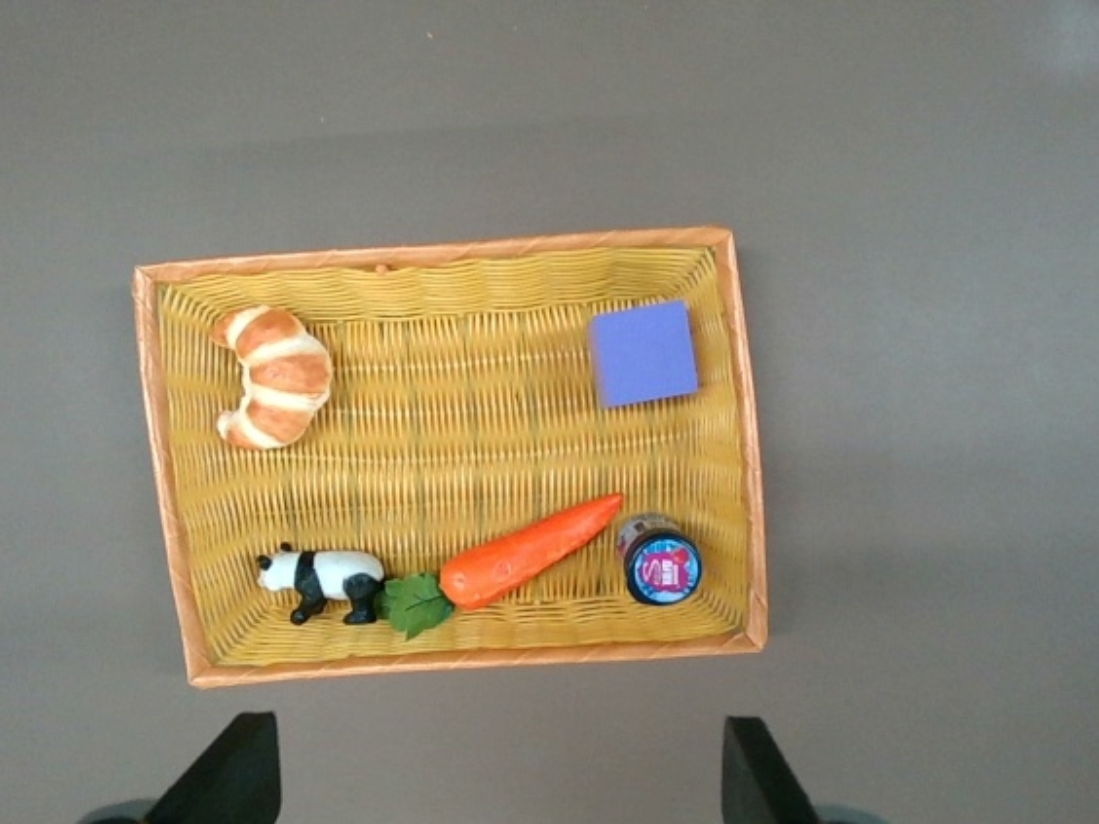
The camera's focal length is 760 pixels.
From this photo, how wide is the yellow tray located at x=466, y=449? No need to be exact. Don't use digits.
twenty-eight centimetres
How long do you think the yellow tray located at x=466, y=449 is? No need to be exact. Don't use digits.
thirty-nine centimetres
